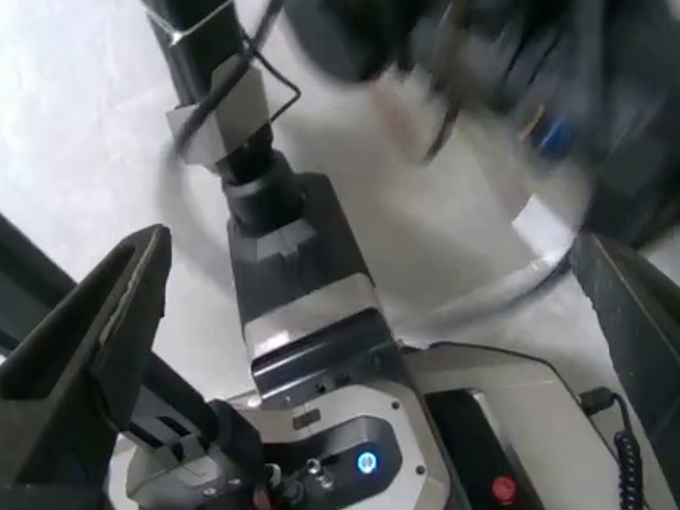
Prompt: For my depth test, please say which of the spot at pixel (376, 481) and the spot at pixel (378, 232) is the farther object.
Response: the spot at pixel (378, 232)

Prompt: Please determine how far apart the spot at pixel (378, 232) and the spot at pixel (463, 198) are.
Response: 6.0 inches

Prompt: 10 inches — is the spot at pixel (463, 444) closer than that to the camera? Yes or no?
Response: no

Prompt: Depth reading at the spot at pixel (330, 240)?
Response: 24.2 inches

